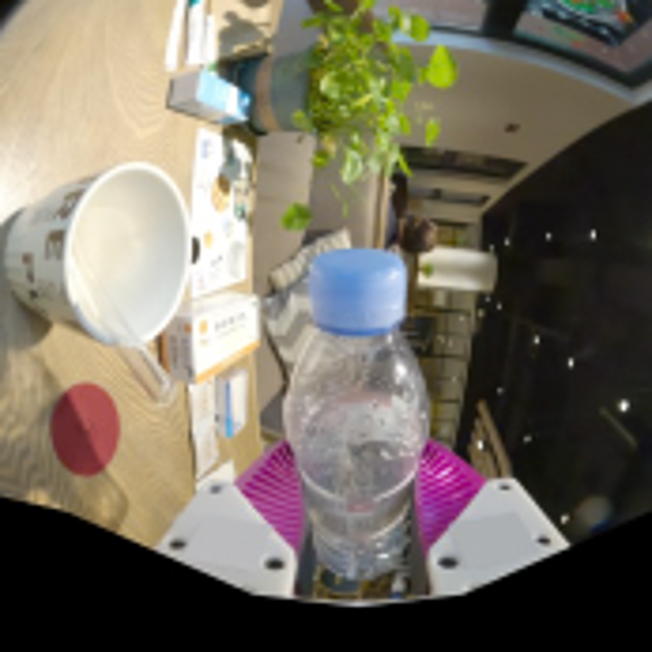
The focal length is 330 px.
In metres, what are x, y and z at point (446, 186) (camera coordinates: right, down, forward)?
(1.824, -2.144, 4.502)

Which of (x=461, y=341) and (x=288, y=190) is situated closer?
(x=288, y=190)

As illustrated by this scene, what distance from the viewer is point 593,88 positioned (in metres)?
0.994

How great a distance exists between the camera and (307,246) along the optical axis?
130.9 cm

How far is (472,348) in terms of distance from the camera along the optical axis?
5.509 metres

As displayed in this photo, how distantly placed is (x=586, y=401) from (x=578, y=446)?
45.3cm

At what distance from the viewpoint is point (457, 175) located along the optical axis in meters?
4.028

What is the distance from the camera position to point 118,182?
125 millimetres

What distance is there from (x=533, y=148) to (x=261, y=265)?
9.574 feet

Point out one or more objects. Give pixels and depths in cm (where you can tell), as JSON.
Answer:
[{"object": "light blue cap", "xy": [359, 280]}, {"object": "pale counter", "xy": [32, 114]}, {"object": "green leafy plant", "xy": [363, 84], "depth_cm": 31.5}, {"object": "water bottle", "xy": [356, 416]}, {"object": "white cup", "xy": [96, 254], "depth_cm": 14.2}]

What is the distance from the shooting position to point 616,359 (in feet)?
6.136

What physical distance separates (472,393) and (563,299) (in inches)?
124.97

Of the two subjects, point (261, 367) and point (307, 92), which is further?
point (261, 367)

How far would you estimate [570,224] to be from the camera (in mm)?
2557

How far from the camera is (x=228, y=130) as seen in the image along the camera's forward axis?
0.379 metres

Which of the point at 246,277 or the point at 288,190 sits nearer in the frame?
the point at 246,277

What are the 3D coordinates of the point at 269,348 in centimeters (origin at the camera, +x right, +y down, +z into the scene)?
(-20.8, 8.3, 119.3)

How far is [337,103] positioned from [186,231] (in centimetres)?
28.0
